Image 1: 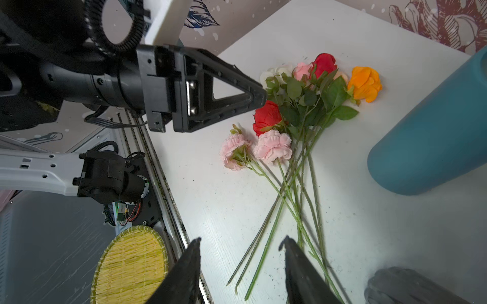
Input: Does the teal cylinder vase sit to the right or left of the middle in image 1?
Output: right
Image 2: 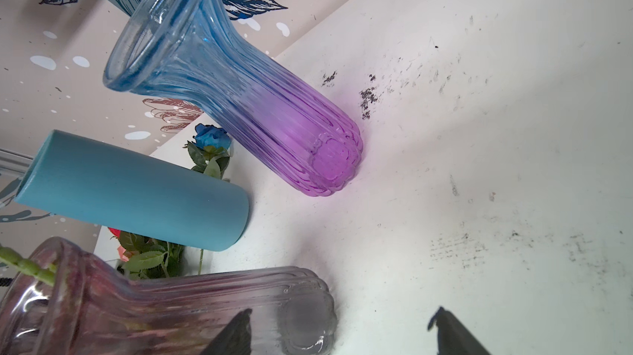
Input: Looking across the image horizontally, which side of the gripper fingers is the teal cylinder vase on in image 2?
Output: left
